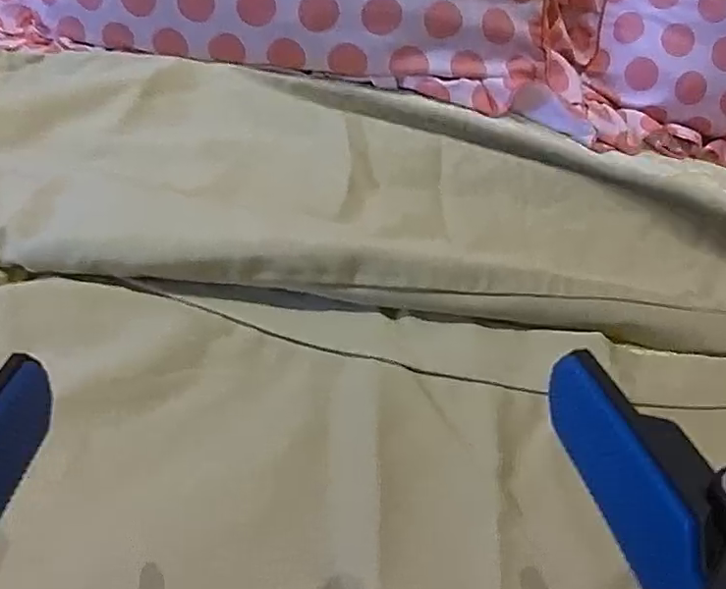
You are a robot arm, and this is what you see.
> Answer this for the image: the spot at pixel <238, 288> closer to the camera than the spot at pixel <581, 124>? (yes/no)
Yes.
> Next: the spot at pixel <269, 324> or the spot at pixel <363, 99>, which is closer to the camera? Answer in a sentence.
Out of the spot at pixel <269, 324> and the spot at pixel <363, 99>, closest to the camera is the spot at pixel <269, 324>.
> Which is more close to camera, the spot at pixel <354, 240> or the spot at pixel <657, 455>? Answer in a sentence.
The spot at pixel <354, 240> and the spot at pixel <657, 455> differ in depth, and the closer of them is the spot at pixel <657, 455>.
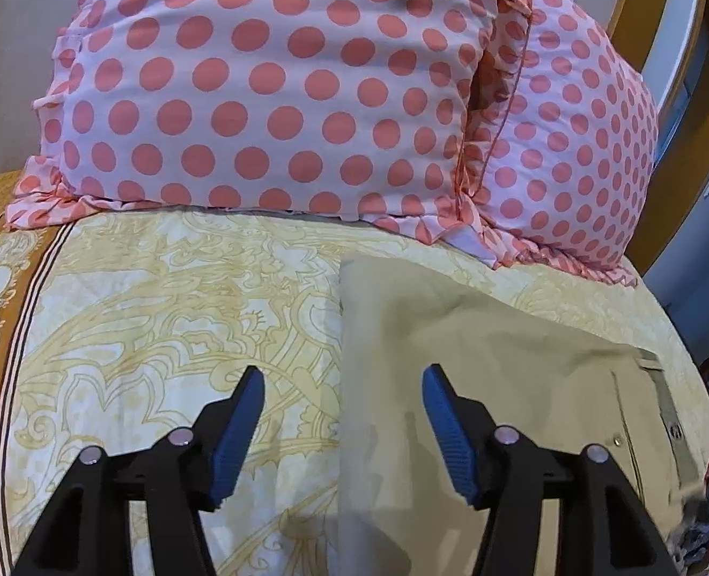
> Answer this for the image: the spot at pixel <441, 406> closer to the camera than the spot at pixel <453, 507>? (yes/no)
Yes.
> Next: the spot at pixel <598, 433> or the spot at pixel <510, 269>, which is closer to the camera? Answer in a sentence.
Out of the spot at pixel <598, 433> and the spot at pixel <510, 269>, closest to the camera is the spot at pixel <598, 433>.
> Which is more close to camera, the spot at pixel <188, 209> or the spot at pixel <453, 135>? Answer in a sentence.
The spot at pixel <188, 209> and the spot at pixel <453, 135> differ in depth, and the closer of them is the spot at pixel <188, 209>.
